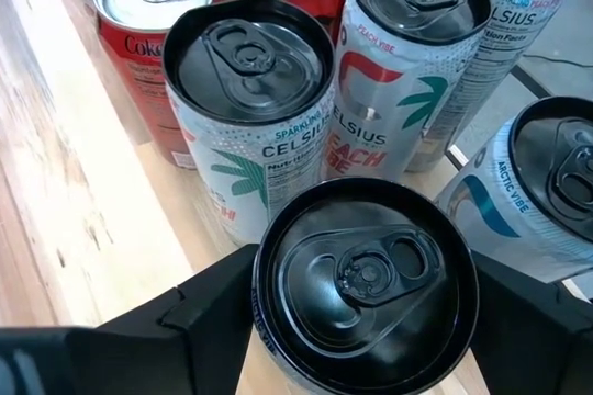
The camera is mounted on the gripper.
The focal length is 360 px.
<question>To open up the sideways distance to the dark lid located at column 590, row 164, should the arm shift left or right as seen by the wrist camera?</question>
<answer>Left</answer>
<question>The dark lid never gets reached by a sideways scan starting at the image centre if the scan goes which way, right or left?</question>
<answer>Left</answer>
